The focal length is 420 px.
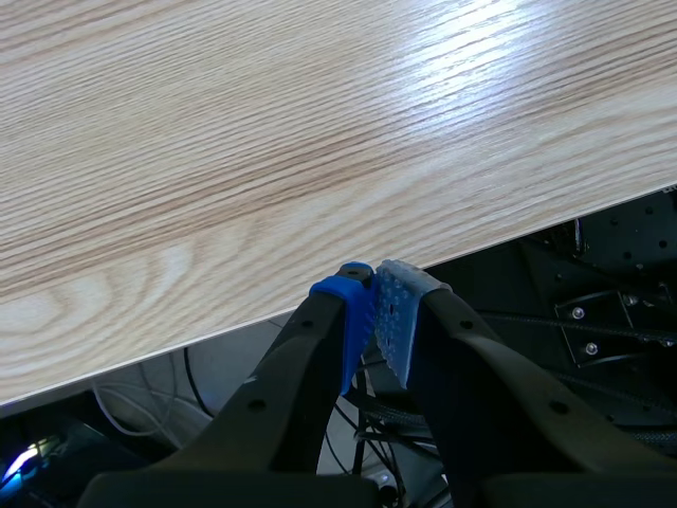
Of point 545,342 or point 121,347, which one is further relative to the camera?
point 545,342

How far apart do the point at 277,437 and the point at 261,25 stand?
145 mm

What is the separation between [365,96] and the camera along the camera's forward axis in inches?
5.72

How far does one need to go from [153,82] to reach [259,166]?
5.2cm

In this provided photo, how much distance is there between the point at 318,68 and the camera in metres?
0.147

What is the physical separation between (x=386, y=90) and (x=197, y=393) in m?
0.869

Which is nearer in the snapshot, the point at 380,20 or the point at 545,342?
the point at 380,20

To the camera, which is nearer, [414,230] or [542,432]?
[542,432]

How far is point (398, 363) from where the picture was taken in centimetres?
11.7

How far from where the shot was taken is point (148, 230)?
0.482 feet

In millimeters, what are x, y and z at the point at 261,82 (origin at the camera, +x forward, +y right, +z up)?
(149, -29, 65)

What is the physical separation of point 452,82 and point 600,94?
5.0cm

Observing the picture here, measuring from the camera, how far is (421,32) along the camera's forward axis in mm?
146

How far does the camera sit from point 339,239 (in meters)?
0.142

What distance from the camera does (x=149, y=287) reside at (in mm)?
145

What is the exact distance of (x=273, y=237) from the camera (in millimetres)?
143

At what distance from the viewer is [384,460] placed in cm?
78.0

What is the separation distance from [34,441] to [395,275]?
93.8 centimetres

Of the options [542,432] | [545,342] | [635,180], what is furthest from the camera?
[545,342]

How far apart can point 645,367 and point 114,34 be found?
41.5 cm

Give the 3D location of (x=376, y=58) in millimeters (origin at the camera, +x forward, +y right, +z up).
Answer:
(146, 12, 72)

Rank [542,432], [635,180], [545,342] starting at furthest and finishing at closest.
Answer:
[545,342] > [635,180] > [542,432]

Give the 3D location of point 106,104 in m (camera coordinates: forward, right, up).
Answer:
(0.153, -0.087, 0.059)
